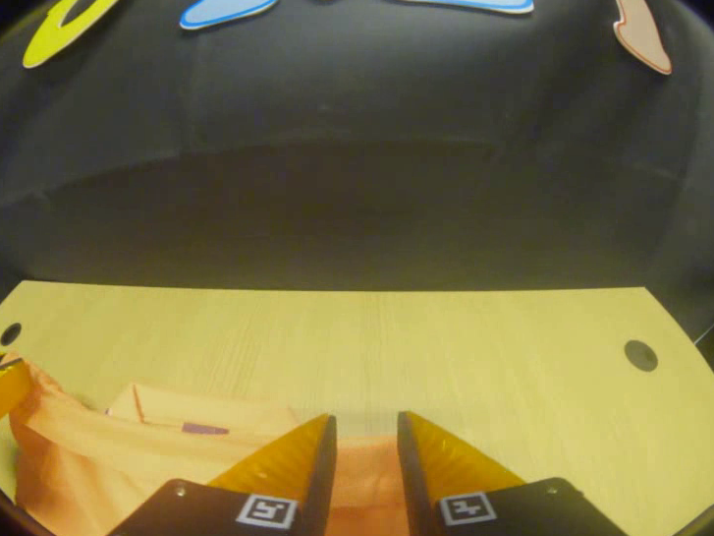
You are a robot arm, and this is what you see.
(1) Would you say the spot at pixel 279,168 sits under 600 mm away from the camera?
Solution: Yes
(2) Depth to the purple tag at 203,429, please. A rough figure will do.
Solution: 185 mm
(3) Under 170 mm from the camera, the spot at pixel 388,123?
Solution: No
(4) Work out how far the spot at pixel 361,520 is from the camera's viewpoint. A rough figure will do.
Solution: 129 mm
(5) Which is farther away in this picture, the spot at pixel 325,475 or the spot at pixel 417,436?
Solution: The spot at pixel 417,436
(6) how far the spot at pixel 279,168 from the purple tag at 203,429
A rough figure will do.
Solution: 261 mm
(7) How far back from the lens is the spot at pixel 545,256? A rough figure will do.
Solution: 340 mm
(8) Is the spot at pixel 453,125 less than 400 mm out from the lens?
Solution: Yes
